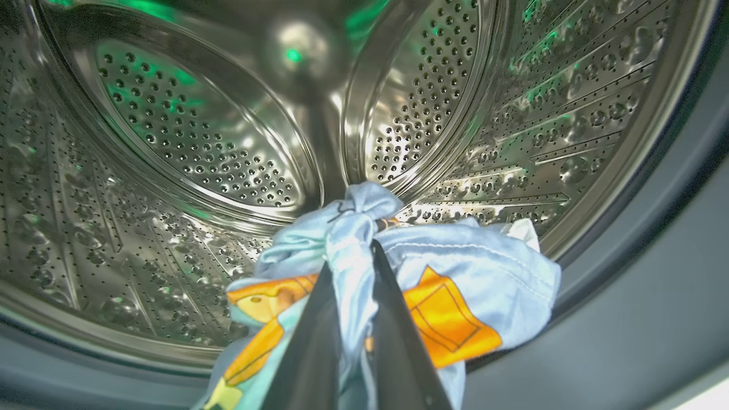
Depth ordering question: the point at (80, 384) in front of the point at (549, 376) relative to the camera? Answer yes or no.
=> Yes
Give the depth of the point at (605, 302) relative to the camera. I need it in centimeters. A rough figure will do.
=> 14 centimeters
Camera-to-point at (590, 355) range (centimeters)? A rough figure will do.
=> 13 centimeters
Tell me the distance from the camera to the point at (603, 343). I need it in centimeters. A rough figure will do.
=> 13 centimeters
